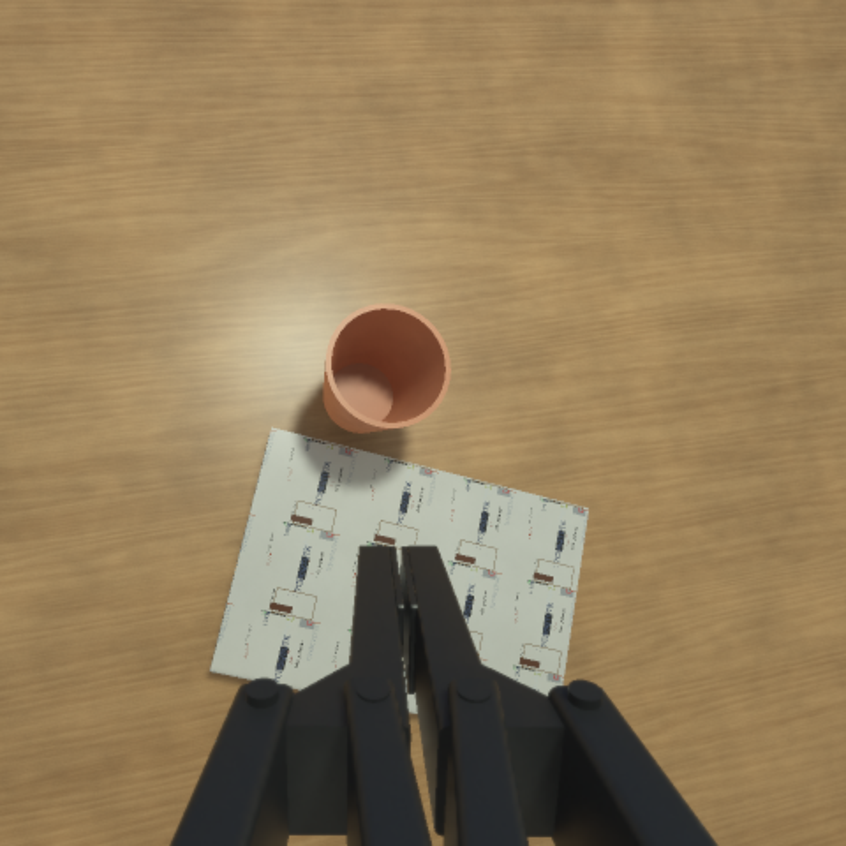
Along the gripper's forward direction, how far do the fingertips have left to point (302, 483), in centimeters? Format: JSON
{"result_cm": 27.1}
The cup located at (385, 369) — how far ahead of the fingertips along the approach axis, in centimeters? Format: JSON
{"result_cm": 31.5}
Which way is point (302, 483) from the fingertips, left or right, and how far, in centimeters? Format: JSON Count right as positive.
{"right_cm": -4.0}
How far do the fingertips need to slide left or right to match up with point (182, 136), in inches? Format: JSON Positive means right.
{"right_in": -4.9}
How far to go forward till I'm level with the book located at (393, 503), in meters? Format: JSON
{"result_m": 0.276}
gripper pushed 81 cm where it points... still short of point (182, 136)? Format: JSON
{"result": false}
